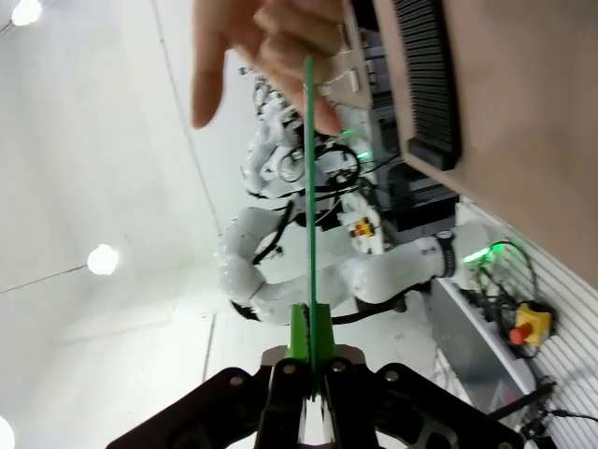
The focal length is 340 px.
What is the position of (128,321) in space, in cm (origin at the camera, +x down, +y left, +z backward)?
(126.8, 248.9, -430.5)

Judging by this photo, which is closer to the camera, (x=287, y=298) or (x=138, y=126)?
(x=287, y=298)

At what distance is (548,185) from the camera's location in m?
0.370

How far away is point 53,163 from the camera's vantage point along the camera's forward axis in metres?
4.262

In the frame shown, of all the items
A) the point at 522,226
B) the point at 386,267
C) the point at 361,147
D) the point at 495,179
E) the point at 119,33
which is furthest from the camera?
the point at 119,33

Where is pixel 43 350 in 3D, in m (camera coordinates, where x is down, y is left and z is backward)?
(1.795, 3.956, -3.850)

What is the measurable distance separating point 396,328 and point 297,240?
184.0cm

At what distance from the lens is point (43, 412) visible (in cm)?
280.7

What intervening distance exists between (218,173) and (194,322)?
2194mm

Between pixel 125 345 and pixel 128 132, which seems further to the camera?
pixel 128 132

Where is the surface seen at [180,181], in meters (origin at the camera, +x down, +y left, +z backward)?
(-0.782, 1.827, -4.857)

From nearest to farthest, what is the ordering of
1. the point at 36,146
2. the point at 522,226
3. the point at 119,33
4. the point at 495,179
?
1. the point at 522,226
2. the point at 495,179
3. the point at 119,33
4. the point at 36,146

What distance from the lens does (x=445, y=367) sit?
1183 mm

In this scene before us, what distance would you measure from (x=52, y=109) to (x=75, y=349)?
3.607 metres

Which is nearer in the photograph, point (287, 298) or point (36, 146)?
point (287, 298)

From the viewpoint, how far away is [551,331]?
576 mm

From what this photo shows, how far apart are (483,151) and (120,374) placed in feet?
13.746

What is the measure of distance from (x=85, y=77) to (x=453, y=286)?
205.86 inches

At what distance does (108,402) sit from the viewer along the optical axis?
116.90 inches

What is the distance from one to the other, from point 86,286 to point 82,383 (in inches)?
100.70

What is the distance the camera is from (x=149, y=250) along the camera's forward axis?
5.275m

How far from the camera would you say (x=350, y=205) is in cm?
261.8

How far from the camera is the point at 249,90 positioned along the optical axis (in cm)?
436.7
